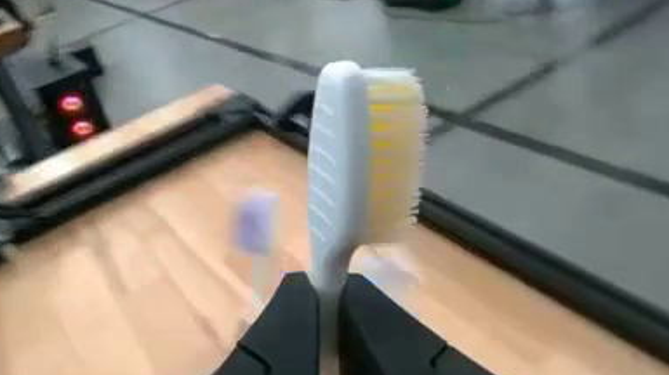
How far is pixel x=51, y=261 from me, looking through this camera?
The camera is 53 cm from pixel x=51, y=261.
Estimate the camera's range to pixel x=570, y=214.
Depth: 174 cm.
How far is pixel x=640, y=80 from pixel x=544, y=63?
41 cm or so.
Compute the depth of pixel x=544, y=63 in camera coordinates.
Depth: 263 cm.
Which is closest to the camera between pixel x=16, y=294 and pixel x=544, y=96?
Pixel x=16, y=294 is nearer the lens.
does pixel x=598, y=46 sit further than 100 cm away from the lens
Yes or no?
Yes.
